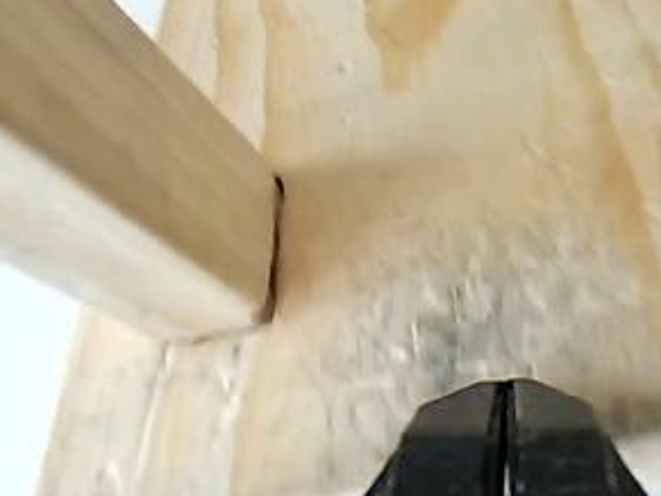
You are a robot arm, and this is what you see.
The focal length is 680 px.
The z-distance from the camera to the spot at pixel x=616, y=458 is 0.06 meters.
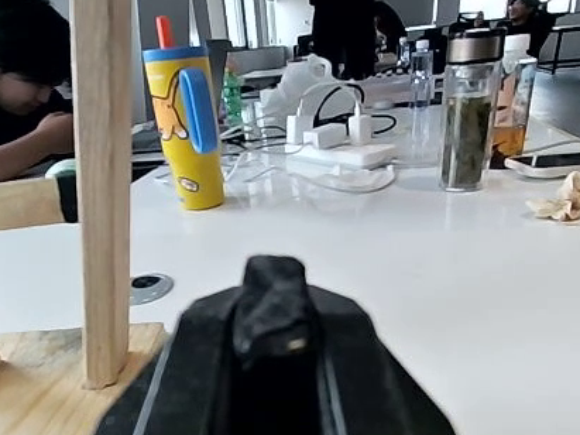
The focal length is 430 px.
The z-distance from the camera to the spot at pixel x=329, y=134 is 0.79 meters.
